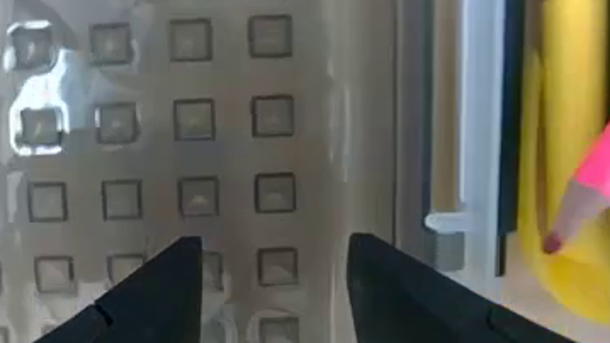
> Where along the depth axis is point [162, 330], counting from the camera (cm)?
approx. 6.9 centimetres
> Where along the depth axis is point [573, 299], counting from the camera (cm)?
approx. 12.2 centimetres
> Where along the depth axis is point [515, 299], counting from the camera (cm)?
approx. 12.4 centimetres
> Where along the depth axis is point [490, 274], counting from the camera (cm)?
approx. 12.3 centimetres
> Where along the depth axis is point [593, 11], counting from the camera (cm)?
approx. 11.2 centimetres
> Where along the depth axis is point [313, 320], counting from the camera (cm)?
approx. 12.8 centimetres
